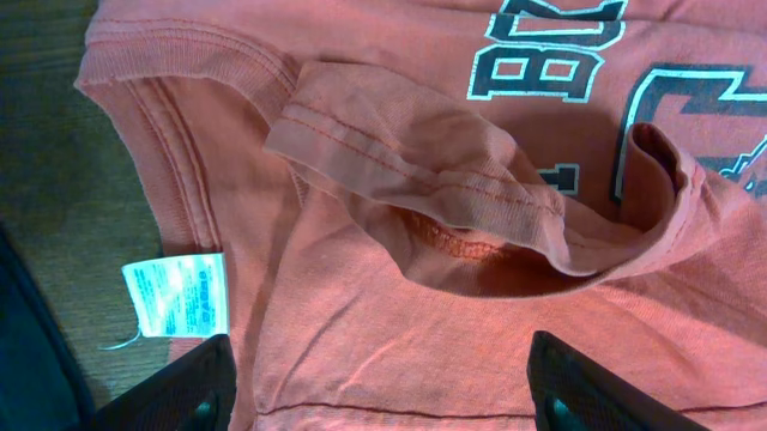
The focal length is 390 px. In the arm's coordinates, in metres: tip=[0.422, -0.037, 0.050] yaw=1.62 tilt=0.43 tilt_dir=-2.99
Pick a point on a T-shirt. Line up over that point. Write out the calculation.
T-shirt: at (464, 171)
Going straight down, the gripper lands at: (389, 298)
Offset right in the picture ≈ 0.021 m
Offset up in the picture ≈ 0.046 m
Picture right, in the arm's axes = (cos(yaw), sin(yaw)) = (cos(1.62), sin(1.62)) = (-0.049, 0.999)
Picture up, in the arm's axes = (-sin(yaw), cos(yaw)) = (-0.999, -0.049)
Move = offset right · picture right + offset up · picture up = 0.021 · (-0.049, 0.999) + 0.046 · (-0.999, -0.049) = (-0.047, 0.019) m
Target = tip + move = (0.422, -0.037) + (-0.047, 0.019) = (0.375, -0.018) m
Length of the move = √((-0.047)² + 0.019²) = 0.051 m
Lined up already (within 0.02 m)? 0.051 ≥ 0.02, so no
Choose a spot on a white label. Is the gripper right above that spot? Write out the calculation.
White label: at (176, 285)
Going straight down, the gripper lands at: (389, 298)
Offset right in the picture ≈ -0.082 m
Offset up in the picture ≈ 0.004 m
Picture right, in the arm's axes = (cos(yaw), sin(yaw)) = (cos(1.62), sin(1.62)) = (-0.049, 0.999)
Picture up, in the arm's axes = (-sin(yaw), cos(yaw)) = (-0.999, -0.049)
Move = offset right · picture right + offset up · picture up = -0.082 · (-0.049, 0.999) + 0.004 · (-0.999, -0.049) = (0.000, -0.082) m
Target = tip + move = (0.422, -0.037) + (0.000, -0.082) = (0.422, -0.119) m
Length of the move = √(0.000² + (-0.082)²) = 0.082 m
Lined up (within 0.02 m)? 0.082 ≥ 0.02, so no
